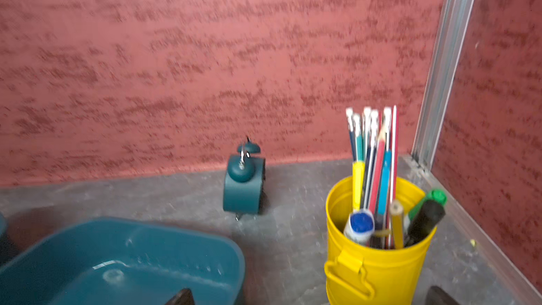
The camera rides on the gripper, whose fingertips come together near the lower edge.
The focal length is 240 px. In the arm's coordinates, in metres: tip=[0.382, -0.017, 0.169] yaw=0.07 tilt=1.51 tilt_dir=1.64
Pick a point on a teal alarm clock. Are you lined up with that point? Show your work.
Teal alarm clock: at (244, 183)
Where the gripper would land if lowered straight down: below the picture
Offset right in the picture ~ -0.087 m
Offset up in the picture ~ 0.219 m
Picture right, in the arm's axes = (cos(yaw), sin(yaw)) = (cos(0.07), sin(0.07)) = (0.998, 0.070)
Picture up, in the arm's axes = (-sin(yaw), cos(yaw)) = (-0.070, 0.998)
Move = offset right * picture right + offset up * picture up = -0.087 * (0.998, 0.070) + 0.219 * (-0.070, 0.998) = (-0.102, 0.212) m
Goal = tip + move = (0.382, -0.017) + (-0.102, 0.212) = (0.280, 0.195) m
Distance to move = sqrt((-0.102)**2 + 0.212**2) = 0.235 m
Lined up (within 0.02 m)? 0.235 >= 0.02, so no
